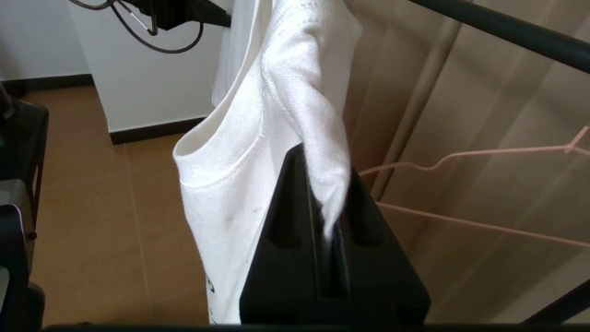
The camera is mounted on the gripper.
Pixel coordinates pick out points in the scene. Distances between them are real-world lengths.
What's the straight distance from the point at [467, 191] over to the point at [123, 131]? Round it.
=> 1.97 m
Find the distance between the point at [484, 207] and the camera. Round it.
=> 0.67 m
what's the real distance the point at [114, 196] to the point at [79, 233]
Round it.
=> 0.26 m
